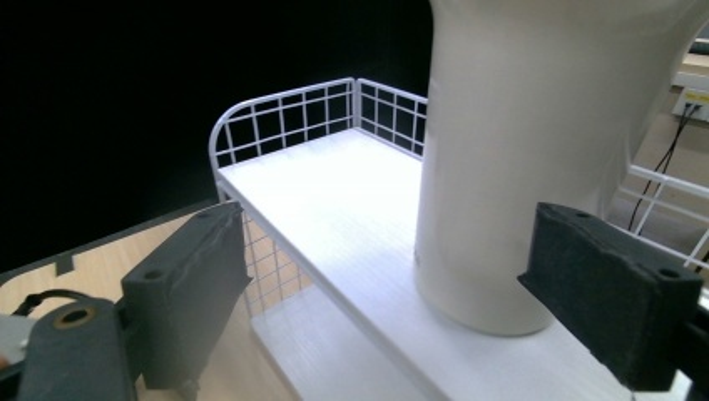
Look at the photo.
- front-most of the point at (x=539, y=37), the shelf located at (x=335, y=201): The point at (x=539, y=37)
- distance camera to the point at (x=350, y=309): 18.9 centimeters
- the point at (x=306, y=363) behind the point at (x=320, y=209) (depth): 10.4 centimeters
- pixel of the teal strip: Not visible
